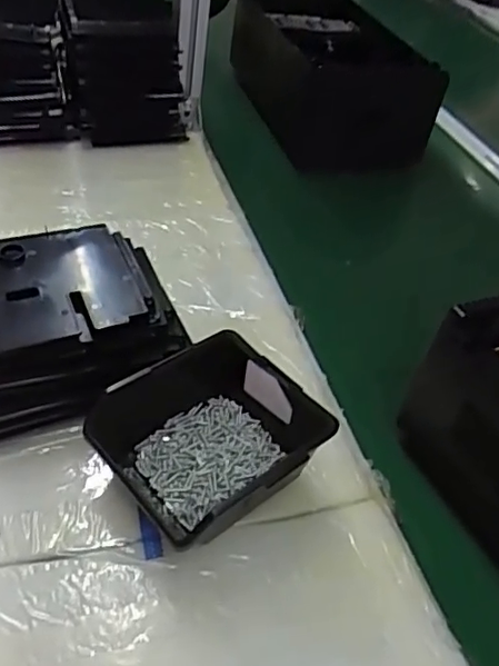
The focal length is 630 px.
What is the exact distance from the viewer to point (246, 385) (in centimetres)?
47.2

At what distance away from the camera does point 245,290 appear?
0.61m

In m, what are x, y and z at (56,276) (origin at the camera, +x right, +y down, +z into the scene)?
(-0.150, -0.044, 0.484)

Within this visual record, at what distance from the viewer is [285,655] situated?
1.215 feet

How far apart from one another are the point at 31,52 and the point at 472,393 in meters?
0.62

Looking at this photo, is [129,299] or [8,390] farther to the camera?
[129,299]

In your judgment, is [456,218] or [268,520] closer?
[268,520]

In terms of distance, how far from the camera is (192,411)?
48.0 cm

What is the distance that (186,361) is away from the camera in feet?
1.49

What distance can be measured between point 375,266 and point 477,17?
36.46 inches

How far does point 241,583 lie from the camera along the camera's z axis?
401mm

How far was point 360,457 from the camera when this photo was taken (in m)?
0.49

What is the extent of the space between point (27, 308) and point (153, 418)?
0.12m

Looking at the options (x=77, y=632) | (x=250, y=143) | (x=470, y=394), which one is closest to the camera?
(x=77, y=632)

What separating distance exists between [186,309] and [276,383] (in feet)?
0.53

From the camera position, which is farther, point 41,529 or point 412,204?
point 412,204

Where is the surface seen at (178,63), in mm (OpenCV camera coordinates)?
(-88, -332, 771)

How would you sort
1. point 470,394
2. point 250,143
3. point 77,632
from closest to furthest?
point 77,632 → point 470,394 → point 250,143

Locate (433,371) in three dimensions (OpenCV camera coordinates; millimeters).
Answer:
(138, 29, 474)

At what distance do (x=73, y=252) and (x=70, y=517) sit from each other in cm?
20.9

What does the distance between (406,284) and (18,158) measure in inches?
25.99

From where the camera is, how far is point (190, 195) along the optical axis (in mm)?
720

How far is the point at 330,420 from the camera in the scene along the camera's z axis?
422mm
